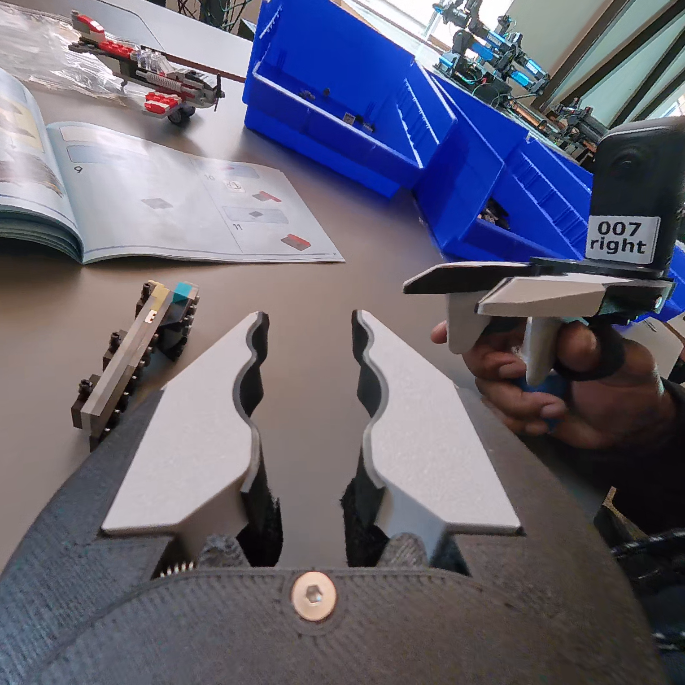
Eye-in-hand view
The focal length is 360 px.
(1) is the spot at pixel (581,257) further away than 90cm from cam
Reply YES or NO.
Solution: NO.
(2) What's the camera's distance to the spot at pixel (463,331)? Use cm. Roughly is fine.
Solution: 24cm.
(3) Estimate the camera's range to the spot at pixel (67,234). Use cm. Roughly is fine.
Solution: 17cm.
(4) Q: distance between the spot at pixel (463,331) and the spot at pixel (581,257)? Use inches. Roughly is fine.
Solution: 14in.
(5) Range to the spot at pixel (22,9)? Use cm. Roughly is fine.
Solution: 30cm.
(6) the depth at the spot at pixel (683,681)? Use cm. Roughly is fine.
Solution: 17cm.
